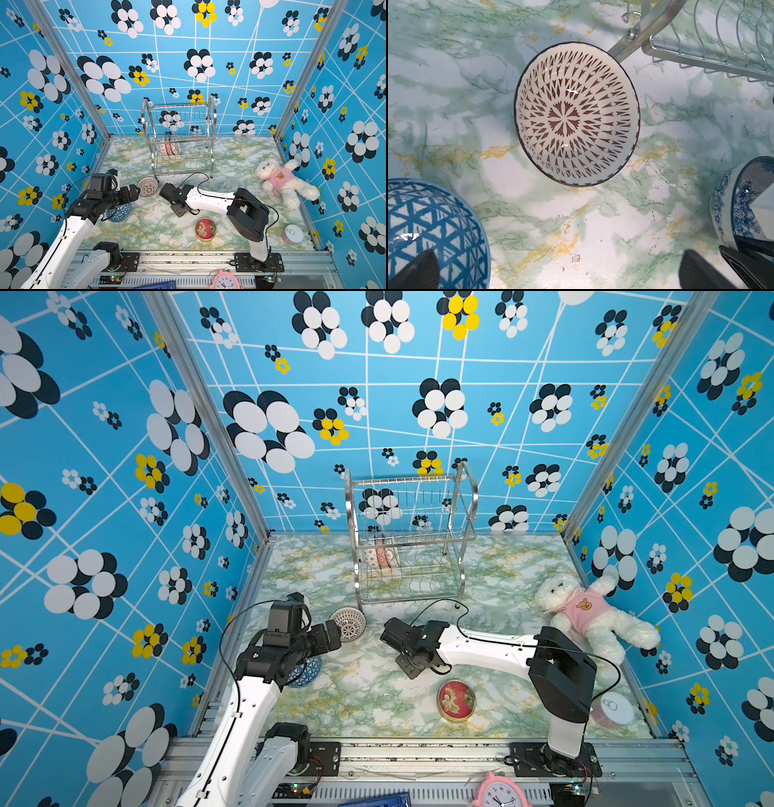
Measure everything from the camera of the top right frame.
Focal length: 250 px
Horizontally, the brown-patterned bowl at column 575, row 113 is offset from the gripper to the right.
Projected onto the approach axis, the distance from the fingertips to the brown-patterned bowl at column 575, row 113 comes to 6.7 inches.
